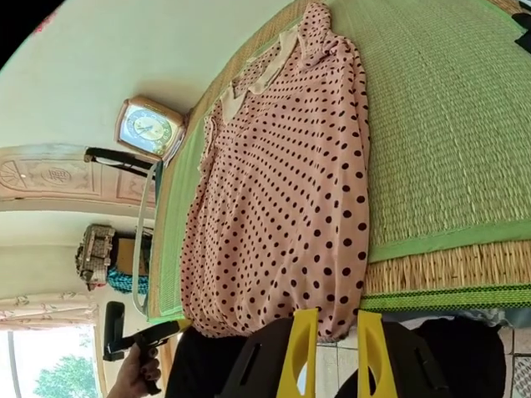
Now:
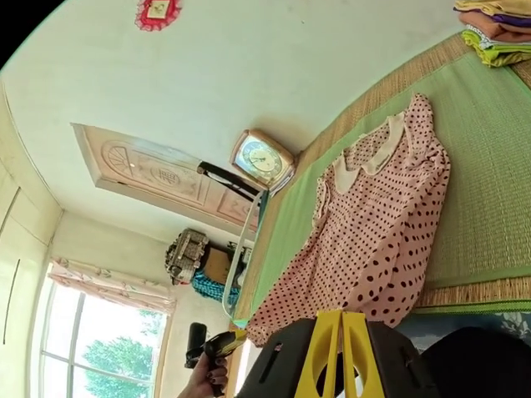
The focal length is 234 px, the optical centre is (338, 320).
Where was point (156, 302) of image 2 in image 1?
[79, 315]
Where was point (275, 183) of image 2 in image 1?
[168, 150]
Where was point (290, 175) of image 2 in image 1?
[181, 138]
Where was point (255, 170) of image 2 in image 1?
[143, 142]
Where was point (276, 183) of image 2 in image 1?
[168, 150]
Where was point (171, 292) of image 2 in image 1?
[90, 299]
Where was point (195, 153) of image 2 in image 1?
[81, 141]
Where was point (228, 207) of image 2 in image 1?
[126, 189]
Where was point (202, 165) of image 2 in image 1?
[89, 152]
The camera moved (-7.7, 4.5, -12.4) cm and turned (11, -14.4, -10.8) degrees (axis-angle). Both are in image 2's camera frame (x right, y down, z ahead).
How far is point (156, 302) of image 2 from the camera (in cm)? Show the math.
In image 1: (79, 315)
Lens distortion: too large to triangulate
Depth ≈ 253.3 cm
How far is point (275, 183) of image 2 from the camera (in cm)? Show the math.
In image 1: (168, 150)
Lens distortion: too large to triangulate
Depth ≈ 125.9 cm
